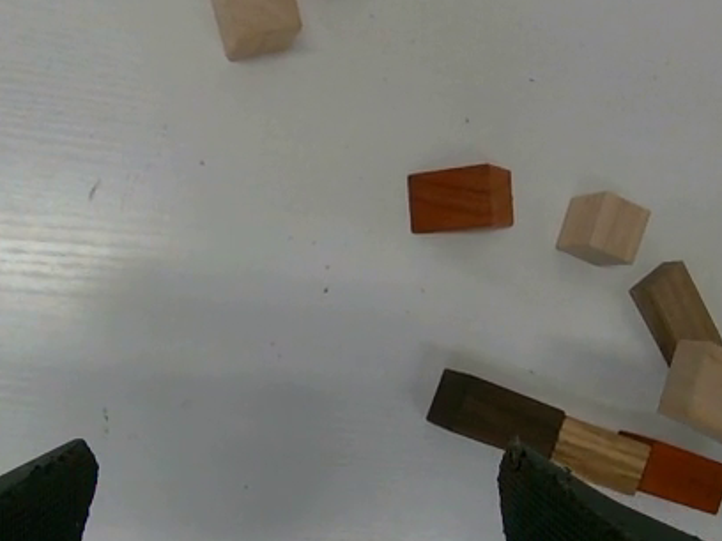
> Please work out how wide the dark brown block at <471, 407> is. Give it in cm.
2.9
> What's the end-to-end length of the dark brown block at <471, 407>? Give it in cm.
6.6
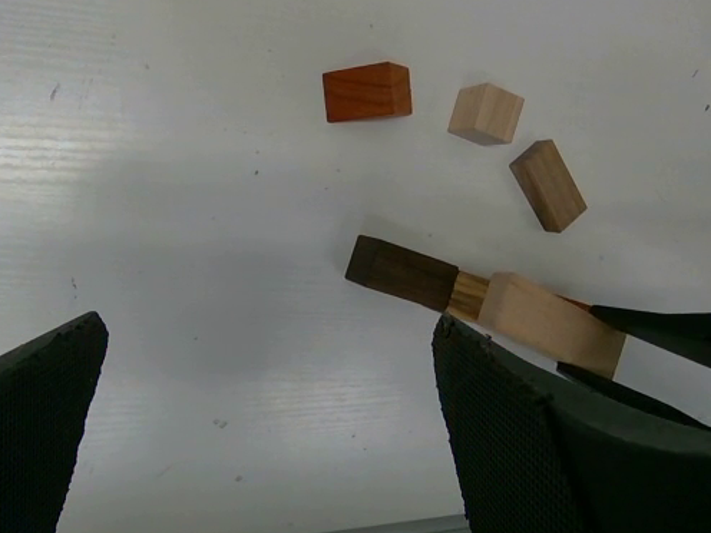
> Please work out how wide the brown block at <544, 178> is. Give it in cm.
3.4
